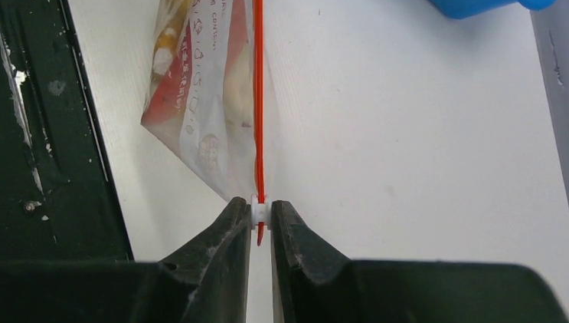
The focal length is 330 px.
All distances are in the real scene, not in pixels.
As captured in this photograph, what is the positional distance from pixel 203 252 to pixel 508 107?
2.056 feet

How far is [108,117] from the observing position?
0.362 metres

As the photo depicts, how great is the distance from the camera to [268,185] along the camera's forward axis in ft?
1.387

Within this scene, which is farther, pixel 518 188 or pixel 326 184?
pixel 518 188

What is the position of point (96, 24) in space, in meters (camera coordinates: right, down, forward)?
(-0.213, -0.154, 0.359)

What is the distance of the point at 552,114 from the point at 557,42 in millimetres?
125

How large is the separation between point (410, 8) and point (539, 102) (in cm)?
29.1

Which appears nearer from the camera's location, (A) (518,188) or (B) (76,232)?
(B) (76,232)

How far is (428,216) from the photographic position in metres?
0.503

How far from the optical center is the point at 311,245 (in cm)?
8.8

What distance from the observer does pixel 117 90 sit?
366 mm

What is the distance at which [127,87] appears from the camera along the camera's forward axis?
14.54 inches

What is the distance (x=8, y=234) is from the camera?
1.075ft

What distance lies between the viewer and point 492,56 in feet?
1.802

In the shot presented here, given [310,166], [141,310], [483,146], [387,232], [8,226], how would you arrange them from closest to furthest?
[141,310], [8,226], [310,166], [387,232], [483,146]

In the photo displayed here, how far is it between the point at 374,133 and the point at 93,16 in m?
0.381

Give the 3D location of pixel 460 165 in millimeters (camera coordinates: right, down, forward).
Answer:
(273, 6, 524)
